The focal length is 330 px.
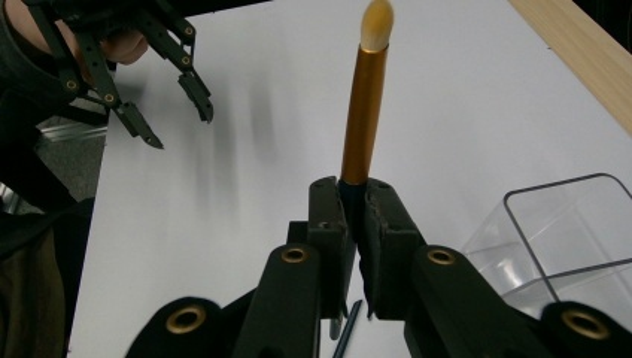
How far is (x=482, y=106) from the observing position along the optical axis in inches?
12.92

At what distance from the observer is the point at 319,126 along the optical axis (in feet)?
1.106

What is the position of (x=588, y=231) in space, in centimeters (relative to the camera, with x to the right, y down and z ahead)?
(16.4, 3.2, 19.4)

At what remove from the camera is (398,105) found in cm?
34.0

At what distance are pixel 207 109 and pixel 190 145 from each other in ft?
0.334

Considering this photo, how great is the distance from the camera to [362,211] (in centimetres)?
9.1

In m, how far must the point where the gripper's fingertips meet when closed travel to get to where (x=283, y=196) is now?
0.191

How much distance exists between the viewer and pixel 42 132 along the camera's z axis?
125.6 centimetres

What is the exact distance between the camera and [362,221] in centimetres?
9.0

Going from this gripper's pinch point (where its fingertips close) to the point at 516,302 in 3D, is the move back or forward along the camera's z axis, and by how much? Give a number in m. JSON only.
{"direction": "forward", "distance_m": 0.062}

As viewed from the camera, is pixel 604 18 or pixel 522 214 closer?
pixel 522 214

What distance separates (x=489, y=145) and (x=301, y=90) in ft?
0.663

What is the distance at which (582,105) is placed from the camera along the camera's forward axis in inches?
12.52

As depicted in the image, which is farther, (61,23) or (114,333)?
(114,333)

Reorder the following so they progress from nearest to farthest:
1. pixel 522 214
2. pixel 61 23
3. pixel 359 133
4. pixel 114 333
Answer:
pixel 359 133 → pixel 522 214 → pixel 61 23 → pixel 114 333

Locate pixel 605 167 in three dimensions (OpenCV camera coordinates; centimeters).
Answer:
(25.4, -1.0, 28.1)

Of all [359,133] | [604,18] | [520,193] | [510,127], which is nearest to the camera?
[359,133]

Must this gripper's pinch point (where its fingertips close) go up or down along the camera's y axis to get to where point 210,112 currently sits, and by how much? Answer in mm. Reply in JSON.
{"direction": "up", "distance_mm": 59}

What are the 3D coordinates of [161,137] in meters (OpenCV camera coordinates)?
(-0.168, -0.045, 0.352)

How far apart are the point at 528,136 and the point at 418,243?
299mm

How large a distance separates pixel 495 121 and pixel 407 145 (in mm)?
92

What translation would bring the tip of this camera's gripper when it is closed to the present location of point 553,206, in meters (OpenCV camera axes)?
(0.133, 0.010, 0.079)

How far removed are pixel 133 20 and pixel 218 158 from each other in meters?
0.139

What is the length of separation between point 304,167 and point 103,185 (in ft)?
0.677

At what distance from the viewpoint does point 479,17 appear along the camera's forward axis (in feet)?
1.306

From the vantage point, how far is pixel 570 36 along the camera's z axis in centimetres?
40.0
